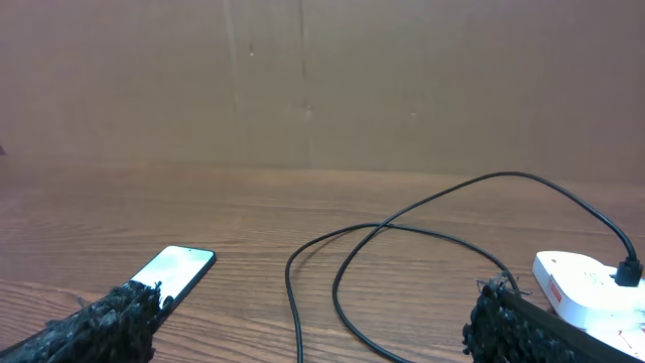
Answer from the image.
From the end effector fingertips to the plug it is 11.6 in.
